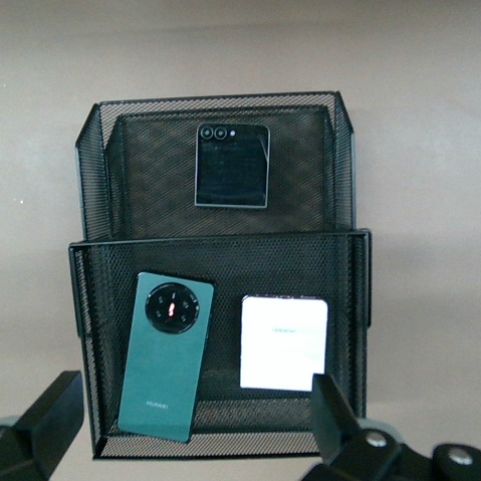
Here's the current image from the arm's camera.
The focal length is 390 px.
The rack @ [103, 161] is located twelve inches from the end effector's fingertips.
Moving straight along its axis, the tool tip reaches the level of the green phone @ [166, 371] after seven inches.
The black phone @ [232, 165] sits fifteen inches from the camera.
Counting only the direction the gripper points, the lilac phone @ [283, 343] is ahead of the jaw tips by seven inches.
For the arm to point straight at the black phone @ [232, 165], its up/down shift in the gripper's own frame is four inches up.
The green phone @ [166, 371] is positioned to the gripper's left.
